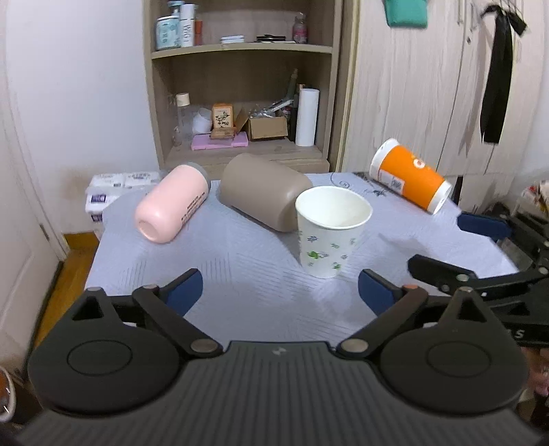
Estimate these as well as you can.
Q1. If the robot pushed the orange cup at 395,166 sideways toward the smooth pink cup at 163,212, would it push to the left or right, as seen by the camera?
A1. left

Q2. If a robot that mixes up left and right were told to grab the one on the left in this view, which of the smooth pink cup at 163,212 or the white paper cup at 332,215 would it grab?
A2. the white paper cup

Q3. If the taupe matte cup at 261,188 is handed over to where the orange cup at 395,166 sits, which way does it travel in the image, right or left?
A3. right

